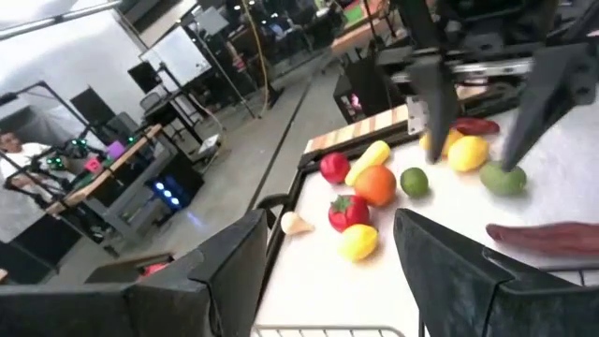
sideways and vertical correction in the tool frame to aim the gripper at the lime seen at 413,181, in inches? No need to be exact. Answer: right by 7 in, down by 5 in
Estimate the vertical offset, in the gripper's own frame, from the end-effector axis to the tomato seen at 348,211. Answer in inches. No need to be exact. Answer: down by 7 in
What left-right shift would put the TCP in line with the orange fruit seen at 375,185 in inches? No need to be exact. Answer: right by 5 in
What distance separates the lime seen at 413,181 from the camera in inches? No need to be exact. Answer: around 20 in
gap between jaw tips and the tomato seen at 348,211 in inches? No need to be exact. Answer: around 16 in
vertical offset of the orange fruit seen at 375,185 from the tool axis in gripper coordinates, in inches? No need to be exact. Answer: down by 6 in
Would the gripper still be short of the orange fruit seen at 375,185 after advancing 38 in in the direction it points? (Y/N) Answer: N
